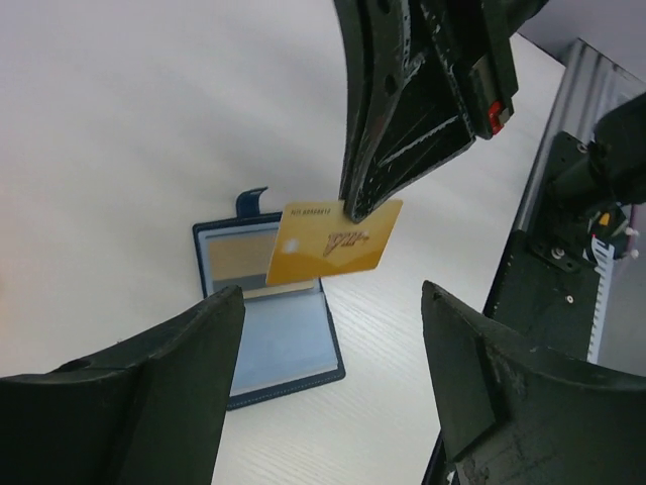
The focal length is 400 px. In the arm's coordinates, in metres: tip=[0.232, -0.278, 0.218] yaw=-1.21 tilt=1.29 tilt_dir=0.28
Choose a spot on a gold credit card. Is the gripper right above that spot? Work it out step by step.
Gold credit card: pixel (319, 243)
Going straight down, the gripper lands at: (273, 357)
Error right in the image: about 0.009 m
Error up in the image: about 0.048 m
Image right, in the arm's axes = (cos(yaw), sin(yaw)) = (cos(-1.21), sin(-1.21)) = (0.353, -0.936)
Image up, in the arm's axes = (-sin(yaw), cos(yaw)) = (0.936, 0.353)
Move = error right * image right + error up * image up = 0.009 * (0.353, -0.936) + 0.048 * (0.936, 0.353) = (0.048, 0.009) m
Target = tip + move = (0.232, -0.278) + (0.048, 0.009) = (0.280, -0.269) m
Distance to move = sqrt(0.048^2 + 0.009^2) = 0.049 m
Lined up (within 0.02 m)? 0.049 >= 0.02, so no
